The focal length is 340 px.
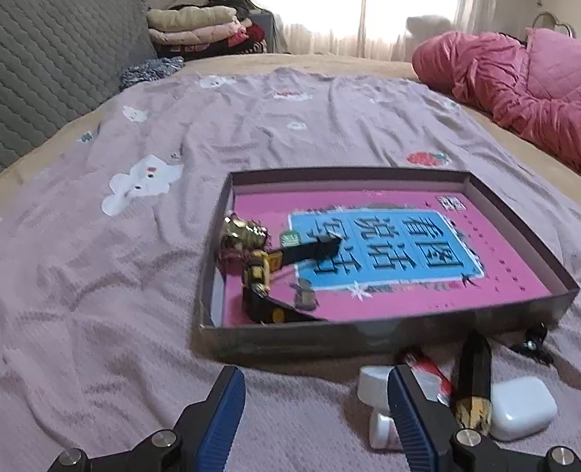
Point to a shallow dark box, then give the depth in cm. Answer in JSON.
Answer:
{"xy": [377, 342], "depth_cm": 20.1}

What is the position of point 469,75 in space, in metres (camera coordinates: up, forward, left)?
(0.510, 0.828, -0.518)

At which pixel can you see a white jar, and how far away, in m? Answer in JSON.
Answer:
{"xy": [374, 385], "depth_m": 0.162}

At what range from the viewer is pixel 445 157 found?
0.496m

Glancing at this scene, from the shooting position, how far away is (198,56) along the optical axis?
1626 millimetres

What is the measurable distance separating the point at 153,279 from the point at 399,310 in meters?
0.205

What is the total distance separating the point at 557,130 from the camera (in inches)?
23.68

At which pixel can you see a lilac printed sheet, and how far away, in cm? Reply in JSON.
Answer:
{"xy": [105, 287], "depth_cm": 26.7}

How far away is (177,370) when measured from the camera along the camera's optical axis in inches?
7.41

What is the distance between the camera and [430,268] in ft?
0.886

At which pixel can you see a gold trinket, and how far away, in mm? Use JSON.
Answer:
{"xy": [241, 231], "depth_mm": 257}

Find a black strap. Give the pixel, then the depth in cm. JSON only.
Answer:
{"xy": [309, 247], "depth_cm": 26.5}

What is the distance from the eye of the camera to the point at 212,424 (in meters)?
0.078

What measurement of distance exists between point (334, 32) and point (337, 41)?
0.266 ft

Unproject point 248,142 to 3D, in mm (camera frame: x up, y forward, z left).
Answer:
(151, 521, 68)

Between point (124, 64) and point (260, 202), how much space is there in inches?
50.42

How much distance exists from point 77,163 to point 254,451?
20.40 inches

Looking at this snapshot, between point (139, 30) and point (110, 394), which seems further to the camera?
point (139, 30)

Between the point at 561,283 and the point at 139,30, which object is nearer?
the point at 561,283

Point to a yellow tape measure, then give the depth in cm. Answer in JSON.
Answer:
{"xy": [260, 268], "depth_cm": 21.1}

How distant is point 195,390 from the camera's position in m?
0.181

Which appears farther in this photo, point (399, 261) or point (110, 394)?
point (399, 261)

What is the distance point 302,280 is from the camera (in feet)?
0.856
